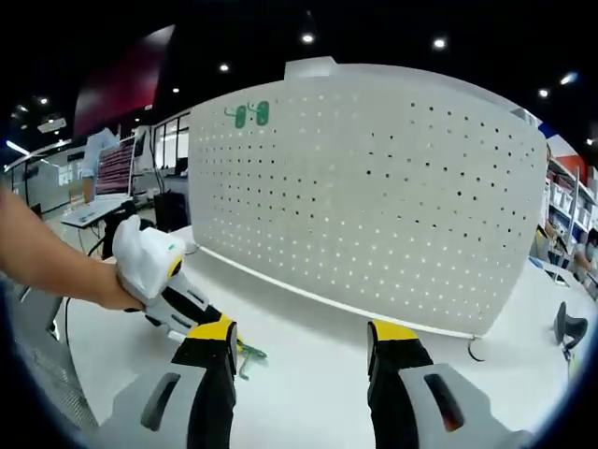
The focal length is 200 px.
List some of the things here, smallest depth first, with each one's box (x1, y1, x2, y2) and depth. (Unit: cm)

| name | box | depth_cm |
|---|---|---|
| green hook | [238, 340, 267, 381] | 22.4 |
| white pegboard | [189, 77, 546, 335] | 22.6 |

